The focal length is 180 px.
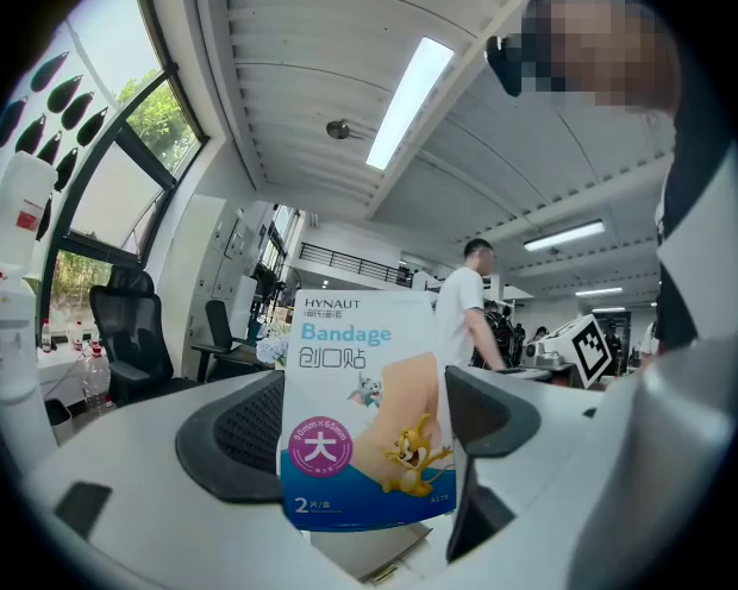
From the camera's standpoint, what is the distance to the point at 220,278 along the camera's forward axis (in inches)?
61.72

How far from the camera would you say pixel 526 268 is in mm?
3487

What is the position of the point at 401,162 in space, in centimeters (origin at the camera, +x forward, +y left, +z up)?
(159.6, -34.6, 138.7)

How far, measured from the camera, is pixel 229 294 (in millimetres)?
1824

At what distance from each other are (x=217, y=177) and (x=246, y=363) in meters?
2.017

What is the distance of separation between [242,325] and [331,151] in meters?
2.648

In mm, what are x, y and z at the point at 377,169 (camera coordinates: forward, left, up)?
(1956, -114, 1570)

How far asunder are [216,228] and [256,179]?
1.540 meters

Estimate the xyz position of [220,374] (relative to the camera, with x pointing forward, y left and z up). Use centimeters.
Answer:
(103.3, 107.4, -58.8)

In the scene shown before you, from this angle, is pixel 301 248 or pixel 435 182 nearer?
pixel 435 182

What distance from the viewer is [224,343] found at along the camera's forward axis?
1.207 meters

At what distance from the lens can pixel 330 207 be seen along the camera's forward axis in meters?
2.741

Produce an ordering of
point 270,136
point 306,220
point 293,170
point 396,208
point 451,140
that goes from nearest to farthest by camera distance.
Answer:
point 451,140 → point 270,136 → point 293,170 → point 396,208 → point 306,220

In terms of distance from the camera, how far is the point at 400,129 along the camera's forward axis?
105.5 centimetres

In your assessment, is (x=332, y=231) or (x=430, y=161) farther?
(x=332, y=231)

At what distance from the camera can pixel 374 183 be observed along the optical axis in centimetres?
226.1

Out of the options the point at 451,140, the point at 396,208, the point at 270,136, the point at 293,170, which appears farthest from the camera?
the point at 396,208

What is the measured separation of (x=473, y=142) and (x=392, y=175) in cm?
93.6

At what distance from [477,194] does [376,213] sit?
5.355 feet

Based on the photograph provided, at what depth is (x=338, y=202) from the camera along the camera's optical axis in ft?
9.037

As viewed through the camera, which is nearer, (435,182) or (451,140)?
(451,140)

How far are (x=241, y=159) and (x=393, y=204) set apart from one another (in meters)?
2.280

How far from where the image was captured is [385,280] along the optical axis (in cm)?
510.7
